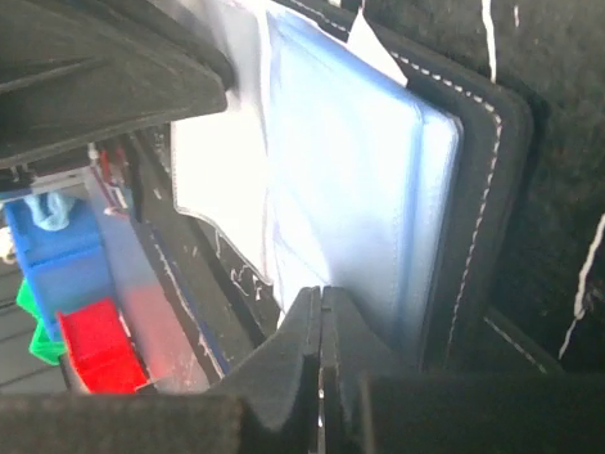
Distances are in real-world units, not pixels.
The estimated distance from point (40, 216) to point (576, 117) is 0.856 meters.
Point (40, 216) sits 0.825 meters from the camera.
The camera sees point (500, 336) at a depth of 0.105 meters.
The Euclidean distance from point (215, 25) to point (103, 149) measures 0.328 meters.
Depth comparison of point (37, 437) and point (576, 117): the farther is point (576, 117).
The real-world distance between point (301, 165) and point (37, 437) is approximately 0.113 meters.
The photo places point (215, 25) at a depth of 0.176 meters.
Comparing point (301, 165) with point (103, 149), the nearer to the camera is point (301, 165).
